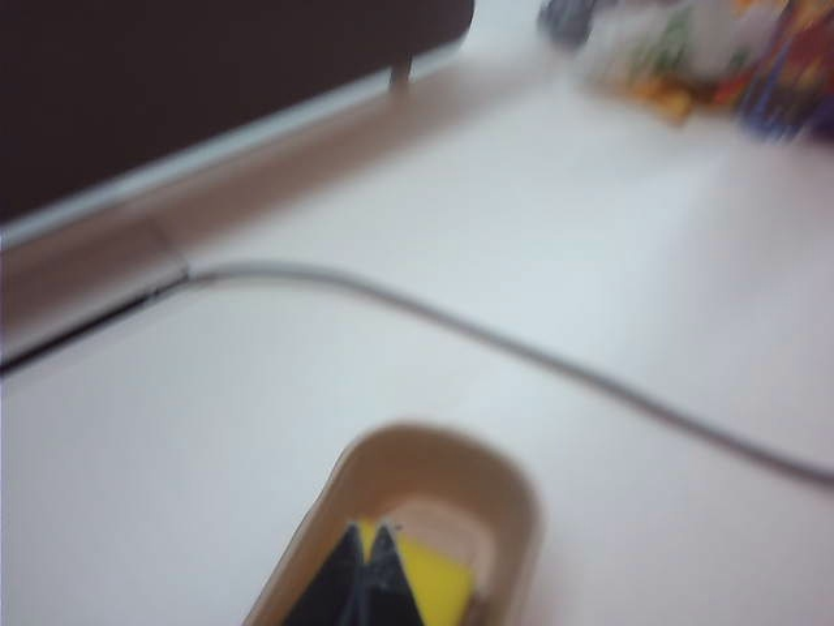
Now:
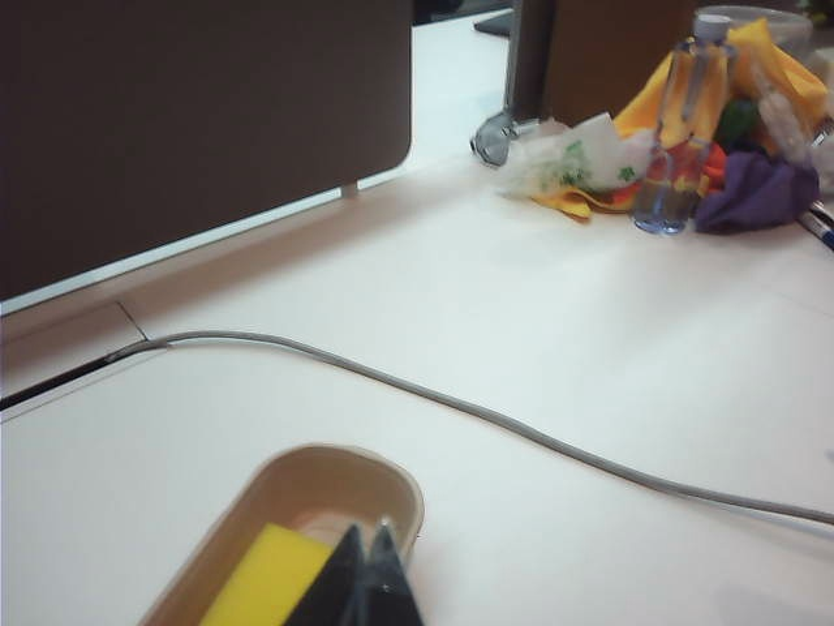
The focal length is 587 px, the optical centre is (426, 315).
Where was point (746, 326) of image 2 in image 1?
out of view
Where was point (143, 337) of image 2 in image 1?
[183, 267]
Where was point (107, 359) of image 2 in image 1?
[146, 295]
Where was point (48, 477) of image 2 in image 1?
[93, 448]
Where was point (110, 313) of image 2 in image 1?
[138, 239]
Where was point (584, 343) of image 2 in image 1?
[696, 281]
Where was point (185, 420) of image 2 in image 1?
[242, 376]
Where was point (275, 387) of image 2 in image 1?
[340, 336]
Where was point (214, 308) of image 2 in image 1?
[257, 233]
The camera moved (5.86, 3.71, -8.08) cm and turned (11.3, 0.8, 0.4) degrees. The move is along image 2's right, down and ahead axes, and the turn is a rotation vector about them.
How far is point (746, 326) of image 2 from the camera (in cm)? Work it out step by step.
Match in image 1: out of view, so can't triangulate
Estimated depth: about 56.2 cm
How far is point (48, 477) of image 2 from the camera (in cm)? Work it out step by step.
Match in image 1: (93, 448)
Lens distortion: small
Corrected for the turn = (93, 448) rotated by (-11.3, -0.8, -0.4) degrees = (60, 582)
Shift in y = 582 - 477 = 105 px
Pixels from centre = 582 - 315 = 267 px
Depth = (focal length * move down - pixels from centre * move ahead) / shift = (587 * 3.71 - 267 * (-8.08)) / 105 = (2177.77 - (-2157.36)) / 105 = 4335.13 / 105 = 41.3 cm
